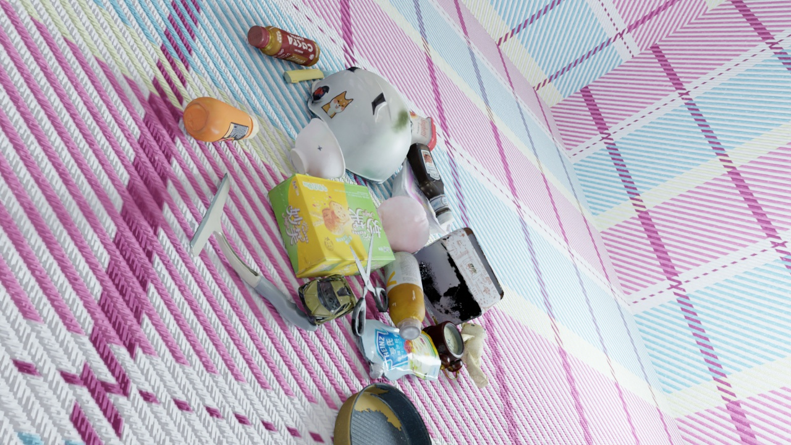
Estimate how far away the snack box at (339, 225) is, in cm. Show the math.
Opposite edges: (307, 175), (343, 275)
Real size across the view ≈ 18.4 cm
Apparent size = √((343 - 307)² + (275 - 175)²) = 106 px
Focal length ≈ 570 px
Distance = focal length · real size / apparent size = 570 · 18.4 / 106 = 98.9 cm
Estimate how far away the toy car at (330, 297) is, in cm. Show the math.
Opposite edges: (303, 308), (351, 289)
Real size across the view ≈ 8.0 cm
Apparent size = √((351 - 303)² + (308 - 289)²) = 52 px
Distance = focal length · real size / apparent size = 570 · 8.0 / 52 = 87.7 cm
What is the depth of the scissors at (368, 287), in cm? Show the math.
Opposite edges: (372, 236), (358, 336)
Real size across the view ≈ 16.8 cm
Apparent size = √((372 - 358)² + (336 - 236)²) = 101 px
Distance = focal length · real size / apparent size = 570 · 16.8 / 101 = 94.8 cm
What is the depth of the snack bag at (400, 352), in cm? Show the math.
Opposite edges: (357, 339), (441, 360)
Real size across the view ≈ 15.1 cm
Apparent size = √((441 - 357)² + (360 - 339)²) = 87 px
Distance = focal length · real size / apparent size = 570 · 15.1 / 87 = 98.9 cm
